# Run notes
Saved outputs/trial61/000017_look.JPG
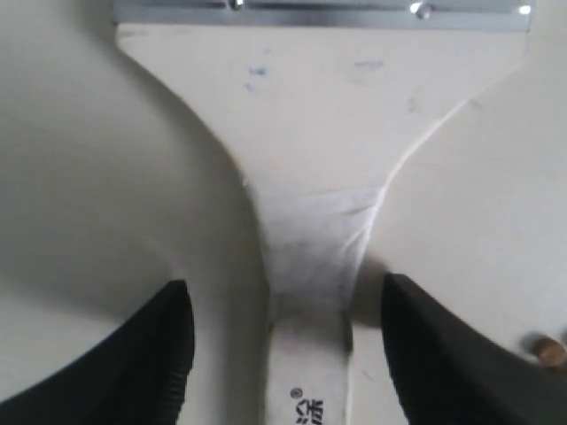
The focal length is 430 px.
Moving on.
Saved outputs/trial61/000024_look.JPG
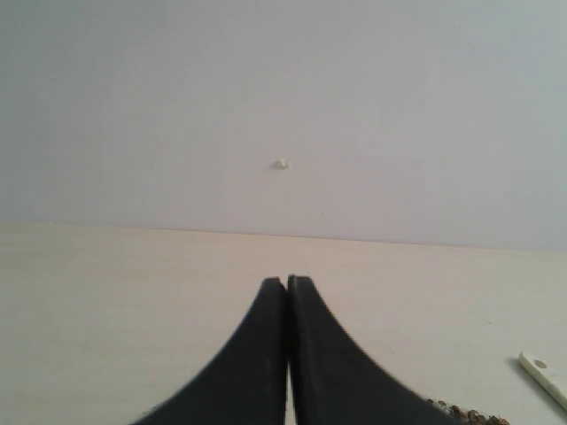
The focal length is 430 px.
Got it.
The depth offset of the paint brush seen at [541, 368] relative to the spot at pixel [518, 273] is -10 inches.
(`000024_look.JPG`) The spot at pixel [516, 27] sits 25 inches from the camera.
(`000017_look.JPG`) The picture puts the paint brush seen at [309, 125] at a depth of 4 inches.
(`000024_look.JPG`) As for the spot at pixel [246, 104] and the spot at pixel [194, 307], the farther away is the spot at pixel [246, 104].
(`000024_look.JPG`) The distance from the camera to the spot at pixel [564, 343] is 21 inches.
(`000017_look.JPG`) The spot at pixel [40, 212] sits 5 inches from the camera.
